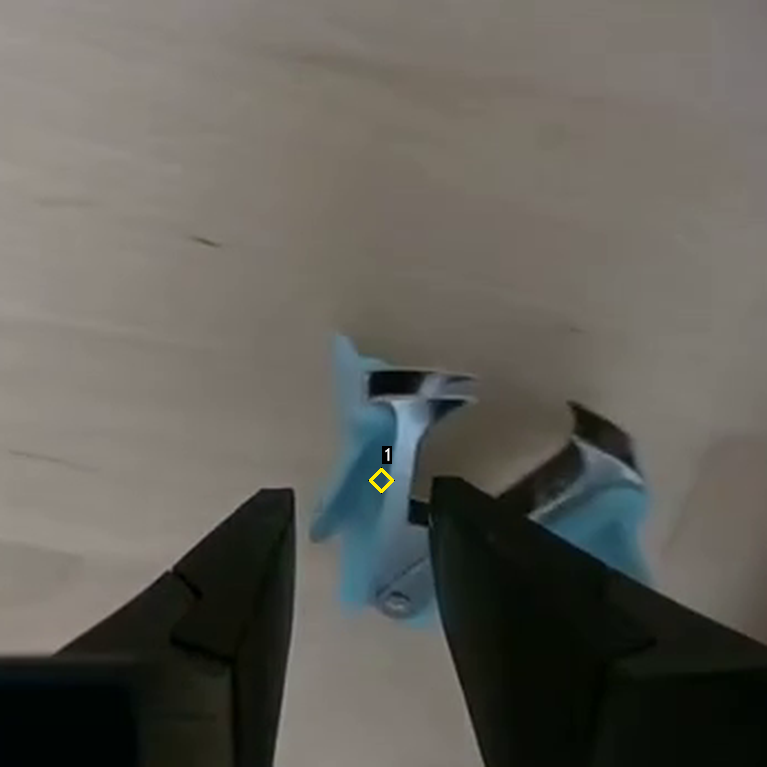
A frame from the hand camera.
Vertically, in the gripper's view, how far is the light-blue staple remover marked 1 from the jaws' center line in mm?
5mm up

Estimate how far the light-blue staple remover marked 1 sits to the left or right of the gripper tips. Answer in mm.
3mm right

